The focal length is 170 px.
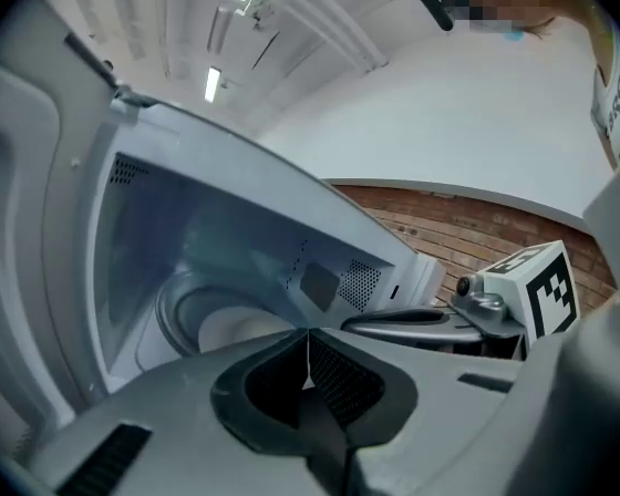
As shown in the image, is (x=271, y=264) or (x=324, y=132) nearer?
(x=271, y=264)

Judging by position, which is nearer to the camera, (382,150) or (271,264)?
(271,264)

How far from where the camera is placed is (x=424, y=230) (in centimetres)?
78.8

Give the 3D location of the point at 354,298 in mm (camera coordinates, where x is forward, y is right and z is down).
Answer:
(251, 70, 79)

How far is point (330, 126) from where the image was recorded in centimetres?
143.7

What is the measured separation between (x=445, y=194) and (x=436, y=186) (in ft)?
0.235

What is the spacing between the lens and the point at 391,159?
2.872 feet

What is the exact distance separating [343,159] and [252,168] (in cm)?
129.0

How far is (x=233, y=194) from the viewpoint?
0.092 metres

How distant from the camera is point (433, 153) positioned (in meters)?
0.689

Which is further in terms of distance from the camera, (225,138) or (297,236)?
(297,236)

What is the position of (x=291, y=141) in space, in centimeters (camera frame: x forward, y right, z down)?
(201.2, -23.9, -143.5)

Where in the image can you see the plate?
(227, 326)

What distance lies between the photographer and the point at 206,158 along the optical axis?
77 millimetres

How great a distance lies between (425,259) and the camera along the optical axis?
220 millimetres

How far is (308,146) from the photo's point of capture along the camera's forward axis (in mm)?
1644

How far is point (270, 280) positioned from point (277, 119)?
3.779 metres
